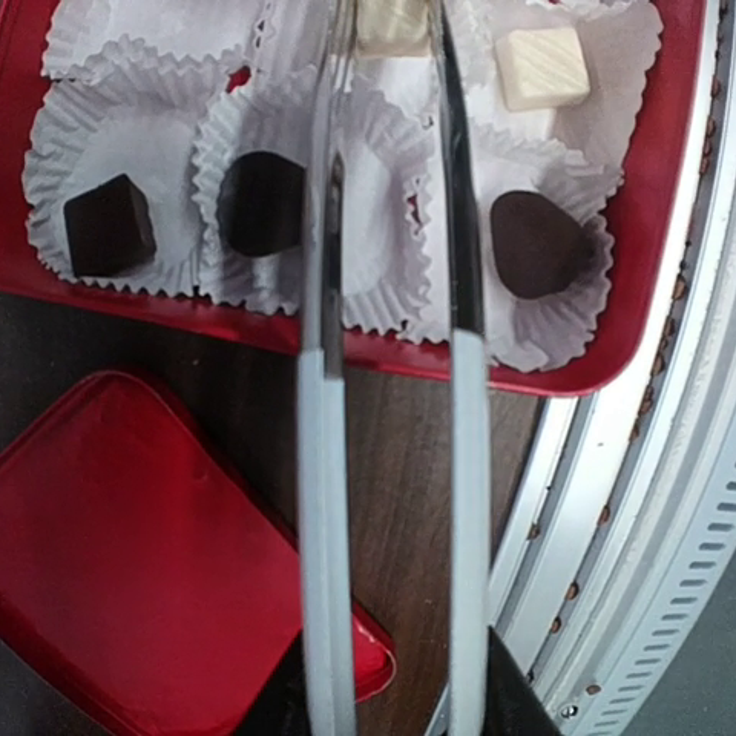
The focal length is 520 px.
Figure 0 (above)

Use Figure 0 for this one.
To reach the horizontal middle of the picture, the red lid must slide right.
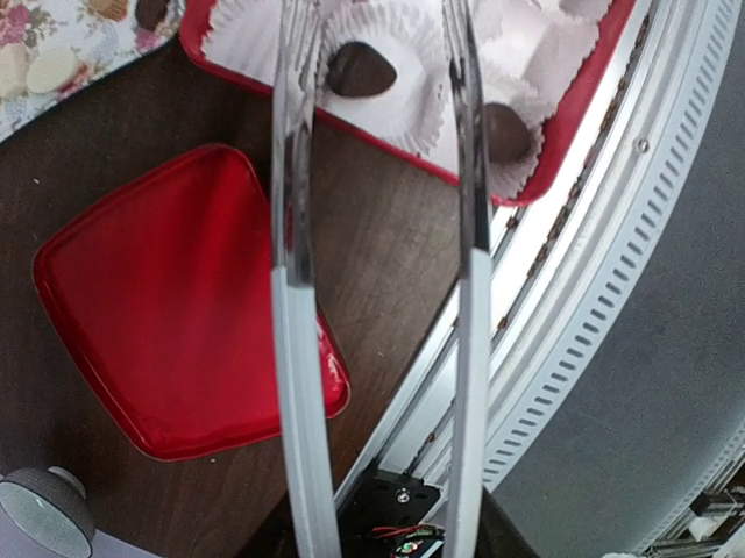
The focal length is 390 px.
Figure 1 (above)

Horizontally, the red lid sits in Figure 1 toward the left.
